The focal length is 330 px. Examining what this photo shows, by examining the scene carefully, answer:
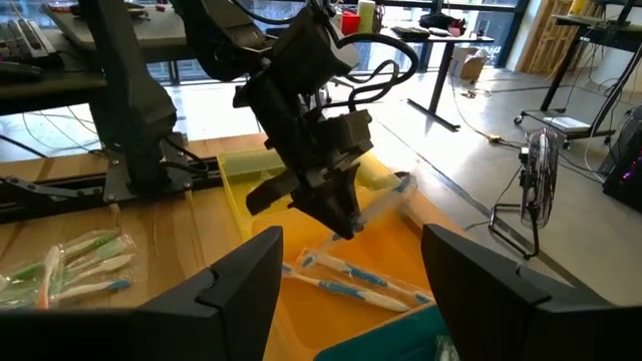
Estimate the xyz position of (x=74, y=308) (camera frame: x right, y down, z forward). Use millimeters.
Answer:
(-276, 140, 351)

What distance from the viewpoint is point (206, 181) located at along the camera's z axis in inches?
21.72

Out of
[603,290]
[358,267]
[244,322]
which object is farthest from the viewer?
[603,290]

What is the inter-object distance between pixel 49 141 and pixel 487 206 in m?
2.853

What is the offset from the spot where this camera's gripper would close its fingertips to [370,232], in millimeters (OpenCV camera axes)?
(56, 60, 388)

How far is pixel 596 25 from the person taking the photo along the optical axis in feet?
8.454

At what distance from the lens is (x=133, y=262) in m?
0.412

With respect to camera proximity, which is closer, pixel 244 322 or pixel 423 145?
pixel 244 322

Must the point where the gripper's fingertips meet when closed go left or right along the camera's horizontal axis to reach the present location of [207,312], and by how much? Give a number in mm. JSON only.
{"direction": "left", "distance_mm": 31}

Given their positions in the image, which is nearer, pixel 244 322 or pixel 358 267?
pixel 244 322

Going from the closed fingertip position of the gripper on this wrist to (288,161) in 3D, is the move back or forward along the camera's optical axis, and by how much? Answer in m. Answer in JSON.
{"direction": "forward", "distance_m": 0.239}

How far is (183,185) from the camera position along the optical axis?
52.1 centimetres

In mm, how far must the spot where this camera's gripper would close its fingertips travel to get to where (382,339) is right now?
238

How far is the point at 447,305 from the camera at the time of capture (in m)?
0.088

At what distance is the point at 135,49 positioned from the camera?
0.425m

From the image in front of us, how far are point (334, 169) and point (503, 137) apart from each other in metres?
3.024

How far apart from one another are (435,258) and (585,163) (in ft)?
10.739

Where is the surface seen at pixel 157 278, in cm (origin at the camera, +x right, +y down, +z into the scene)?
(-20.8, 12.0, 39.5)

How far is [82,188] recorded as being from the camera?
0.509m

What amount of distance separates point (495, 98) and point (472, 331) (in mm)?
4363

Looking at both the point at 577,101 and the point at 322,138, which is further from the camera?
the point at 577,101

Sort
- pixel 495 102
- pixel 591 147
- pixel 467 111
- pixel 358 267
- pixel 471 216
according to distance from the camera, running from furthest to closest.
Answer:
pixel 495 102 > pixel 467 111 > pixel 591 147 > pixel 471 216 > pixel 358 267

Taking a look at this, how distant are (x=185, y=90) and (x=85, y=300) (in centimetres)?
320.3

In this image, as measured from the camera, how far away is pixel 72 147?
207.6 centimetres

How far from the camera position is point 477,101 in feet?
12.104

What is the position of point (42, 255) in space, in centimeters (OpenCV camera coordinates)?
(-36.2, 9.5, 40.8)

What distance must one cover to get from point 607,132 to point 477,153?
4.655 feet
